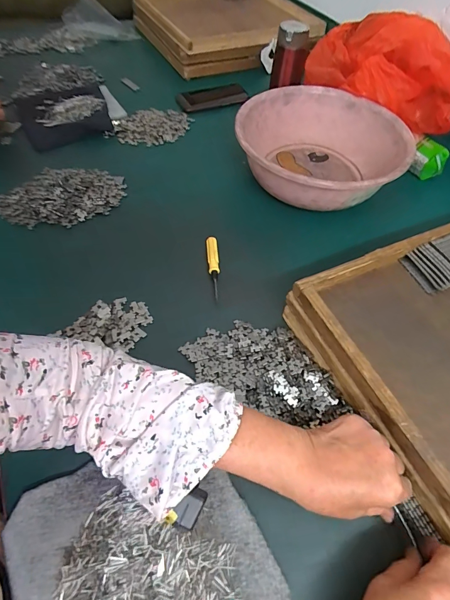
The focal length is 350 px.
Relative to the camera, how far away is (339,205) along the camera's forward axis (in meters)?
0.593

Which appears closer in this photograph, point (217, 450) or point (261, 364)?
point (217, 450)

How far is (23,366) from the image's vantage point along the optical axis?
10.29 inches

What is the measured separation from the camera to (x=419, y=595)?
259mm

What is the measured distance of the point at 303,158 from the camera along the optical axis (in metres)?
0.725

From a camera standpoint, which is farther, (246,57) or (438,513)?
(246,57)

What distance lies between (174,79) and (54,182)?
48.1cm

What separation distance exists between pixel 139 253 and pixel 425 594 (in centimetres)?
53.0

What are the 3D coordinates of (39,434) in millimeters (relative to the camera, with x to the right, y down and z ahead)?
(-145, 105, 275)

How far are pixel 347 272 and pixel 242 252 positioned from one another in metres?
0.213

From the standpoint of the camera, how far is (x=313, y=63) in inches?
33.47

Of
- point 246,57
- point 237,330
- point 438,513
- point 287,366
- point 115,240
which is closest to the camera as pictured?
point 438,513

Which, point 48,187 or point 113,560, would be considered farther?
point 48,187

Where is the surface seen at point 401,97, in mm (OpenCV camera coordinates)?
(346, -397, 693)

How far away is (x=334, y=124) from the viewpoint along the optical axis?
726 millimetres

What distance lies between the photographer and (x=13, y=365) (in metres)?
0.257

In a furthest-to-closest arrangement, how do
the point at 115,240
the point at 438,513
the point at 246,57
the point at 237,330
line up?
1. the point at 246,57
2. the point at 115,240
3. the point at 237,330
4. the point at 438,513

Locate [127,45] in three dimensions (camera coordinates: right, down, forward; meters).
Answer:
(-0.279, -0.732, 1.015)

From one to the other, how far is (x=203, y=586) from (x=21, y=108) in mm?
894

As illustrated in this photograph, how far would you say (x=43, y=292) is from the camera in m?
0.541

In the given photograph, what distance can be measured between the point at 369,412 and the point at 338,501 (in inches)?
4.09

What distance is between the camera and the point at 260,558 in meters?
0.323

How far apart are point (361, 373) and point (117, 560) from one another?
11.22 inches
